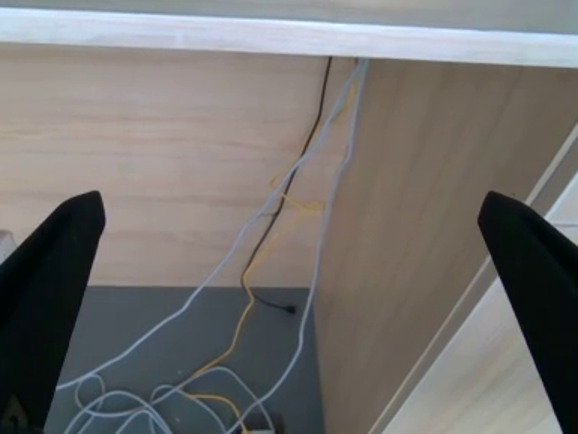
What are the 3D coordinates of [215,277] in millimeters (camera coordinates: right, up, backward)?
(-181, -149, -1219)

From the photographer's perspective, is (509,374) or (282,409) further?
(282,409)

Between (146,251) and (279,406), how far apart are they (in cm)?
45.8

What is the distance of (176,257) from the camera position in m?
1.165

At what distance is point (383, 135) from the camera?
720mm

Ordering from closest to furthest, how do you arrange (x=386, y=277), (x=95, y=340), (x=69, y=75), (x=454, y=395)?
(x=454, y=395) < (x=386, y=277) < (x=69, y=75) < (x=95, y=340)

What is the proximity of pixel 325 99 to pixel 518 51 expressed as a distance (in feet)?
2.121

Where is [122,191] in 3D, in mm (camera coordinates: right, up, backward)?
(-342, 51, -1010)

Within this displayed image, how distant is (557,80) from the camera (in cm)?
36.0

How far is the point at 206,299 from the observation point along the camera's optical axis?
1.218m

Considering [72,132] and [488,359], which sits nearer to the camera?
[488,359]

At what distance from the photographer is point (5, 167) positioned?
0.950 meters

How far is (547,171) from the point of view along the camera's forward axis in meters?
0.358

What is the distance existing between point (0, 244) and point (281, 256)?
621mm

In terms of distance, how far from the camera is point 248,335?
3.851 feet

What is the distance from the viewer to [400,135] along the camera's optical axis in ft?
2.170

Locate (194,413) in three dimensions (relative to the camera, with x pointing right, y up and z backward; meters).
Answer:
(-0.204, -0.425, -1.061)

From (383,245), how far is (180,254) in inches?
23.20

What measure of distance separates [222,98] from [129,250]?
469mm

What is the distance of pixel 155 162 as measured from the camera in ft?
3.143

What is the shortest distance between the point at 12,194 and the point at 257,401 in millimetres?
677

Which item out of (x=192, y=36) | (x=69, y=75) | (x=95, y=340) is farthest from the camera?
(x=95, y=340)

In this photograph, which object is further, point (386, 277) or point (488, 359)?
point (386, 277)
